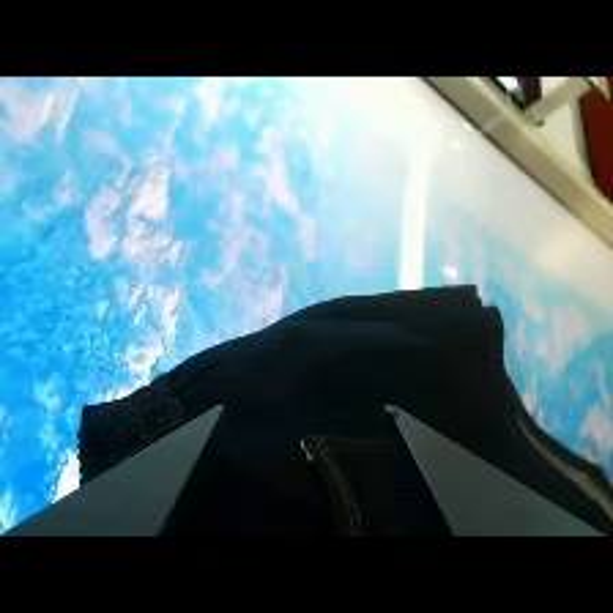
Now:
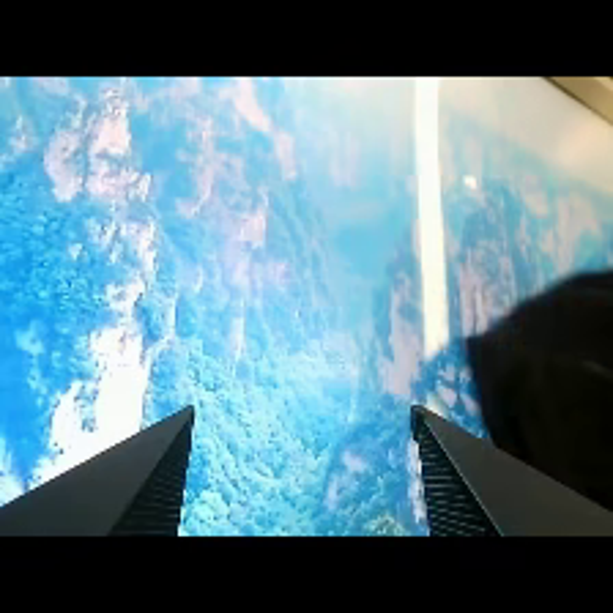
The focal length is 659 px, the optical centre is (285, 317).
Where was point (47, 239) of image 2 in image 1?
[78, 294]
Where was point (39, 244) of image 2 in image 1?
[69, 298]
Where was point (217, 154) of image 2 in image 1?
[244, 229]
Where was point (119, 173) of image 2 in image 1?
[151, 237]
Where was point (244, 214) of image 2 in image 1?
[264, 289]
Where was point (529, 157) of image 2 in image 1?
[529, 263]
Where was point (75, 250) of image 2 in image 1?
[102, 307]
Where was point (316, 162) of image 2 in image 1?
[334, 247]
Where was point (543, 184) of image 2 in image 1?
[540, 291]
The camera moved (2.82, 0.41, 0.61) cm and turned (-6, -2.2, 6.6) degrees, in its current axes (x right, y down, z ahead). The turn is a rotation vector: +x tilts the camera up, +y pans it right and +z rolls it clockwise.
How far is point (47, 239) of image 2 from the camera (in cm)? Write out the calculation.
Match in image 1: (78, 294)
Lens distortion: small
Without the rotation = (78, 294) rotated by (6, 2.2, -6.6) degrees = (99, 248)
Parallax in x = 99 - 47 = 52 px
Pixels from centre = 99 - 285 = -186 px
Depth = (focal length · move right - pixels from centre · move ahead) / parallax = (659 · 2.82 - (-186) · 0.61) / 52 = (1858.38 - (-113.46)) / 52 = 1971.84 / 52 = 37.9 cm
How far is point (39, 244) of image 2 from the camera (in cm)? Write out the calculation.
Match in image 1: (69, 298)
Lens distortion: small
Without the rotation = (69, 298) rotated by (6, 2.2, -6.6) degrees = (91, 253)
Parallax in x = 91 - 39 = 52 px
Pixels from centre = 91 - 285 = -194 px
Depth = (focal length · move right - pixels from centre · move ahead) / parallax = (659 · 2.82 - (-194) · 0.61) / 52 = (1858.38 - (-118.34)) / 52 = 1976.72 / 52 = 38.0 cm
